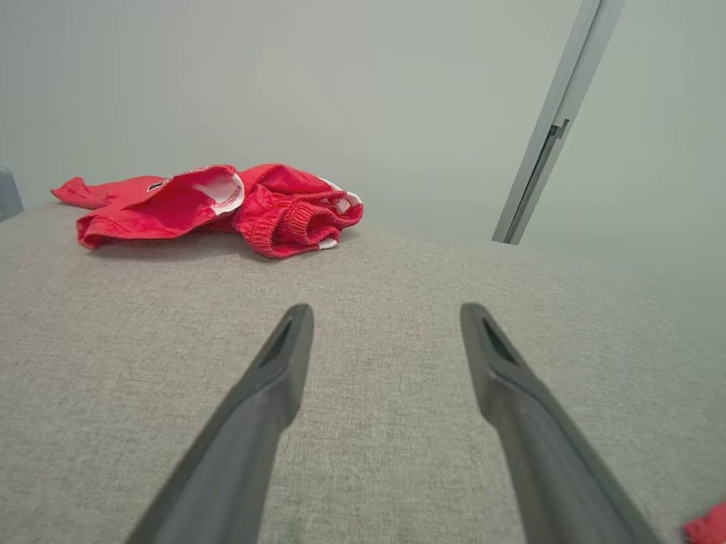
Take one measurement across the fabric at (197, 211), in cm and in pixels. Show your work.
Actual size ~ 23.9 cm
Edges: (91, 211), (362, 211)
Apparent size = 362 - 91 = 271 px
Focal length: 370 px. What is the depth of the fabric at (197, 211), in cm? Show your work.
Depth = focal length * actual size / apparent size = 370 * 23.9 / 271 = 32.6 cm
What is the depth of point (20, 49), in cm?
57.1
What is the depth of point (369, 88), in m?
0.643
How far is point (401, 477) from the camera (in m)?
0.184
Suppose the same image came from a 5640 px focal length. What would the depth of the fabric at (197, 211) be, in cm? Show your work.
Depth = focal length * actual size / apparent size = 5640 * 23.9 / 271 = 497.4 cm
